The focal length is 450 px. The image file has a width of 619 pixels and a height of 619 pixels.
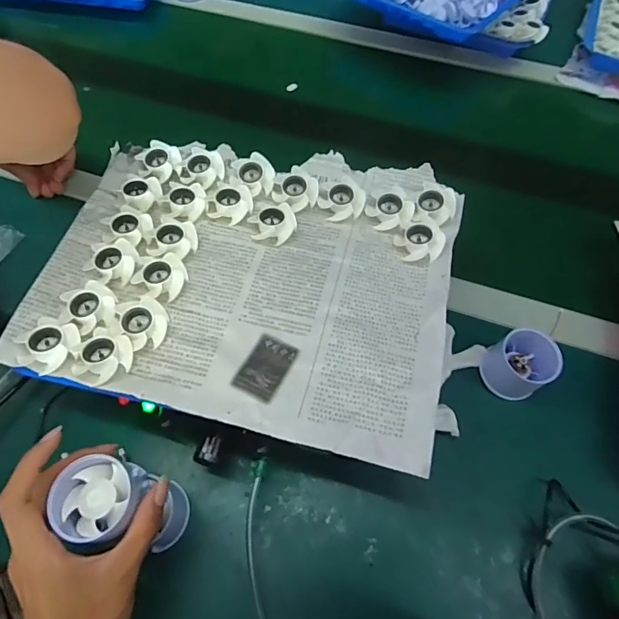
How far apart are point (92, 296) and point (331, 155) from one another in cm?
25.6

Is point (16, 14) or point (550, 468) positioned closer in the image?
point (550, 468)

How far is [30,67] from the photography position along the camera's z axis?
0.270 metres

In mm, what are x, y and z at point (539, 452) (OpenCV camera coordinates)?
(210, 131, 420)

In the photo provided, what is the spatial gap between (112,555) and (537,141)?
0.707 meters

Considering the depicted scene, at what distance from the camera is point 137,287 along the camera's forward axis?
39.2 centimetres

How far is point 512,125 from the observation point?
68.9cm

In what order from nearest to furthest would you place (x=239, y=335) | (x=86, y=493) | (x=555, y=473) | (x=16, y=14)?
(x=86, y=493) → (x=239, y=335) → (x=555, y=473) → (x=16, y=14)

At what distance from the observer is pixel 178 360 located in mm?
361

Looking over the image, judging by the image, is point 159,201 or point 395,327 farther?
point 159,201

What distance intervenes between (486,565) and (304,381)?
0.212m

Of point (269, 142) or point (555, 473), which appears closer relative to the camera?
point (555, 473)

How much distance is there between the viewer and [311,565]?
1.229 feet

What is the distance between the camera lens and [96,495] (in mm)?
310

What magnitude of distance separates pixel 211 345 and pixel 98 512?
0.135m

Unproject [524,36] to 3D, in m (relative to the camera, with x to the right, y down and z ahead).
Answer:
(0.319, -0.405, 0.655)

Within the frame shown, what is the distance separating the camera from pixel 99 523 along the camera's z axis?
30.6 cm

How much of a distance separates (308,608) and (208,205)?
351 millimetres

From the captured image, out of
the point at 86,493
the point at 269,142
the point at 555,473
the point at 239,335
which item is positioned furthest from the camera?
the point at 269,142

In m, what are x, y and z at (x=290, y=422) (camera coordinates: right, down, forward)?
(-0.014, 0.081, 0.332)

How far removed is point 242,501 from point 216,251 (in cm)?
21.8

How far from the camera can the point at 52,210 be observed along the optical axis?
55.1 centimetres

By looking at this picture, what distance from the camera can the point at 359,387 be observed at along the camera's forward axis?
347mm
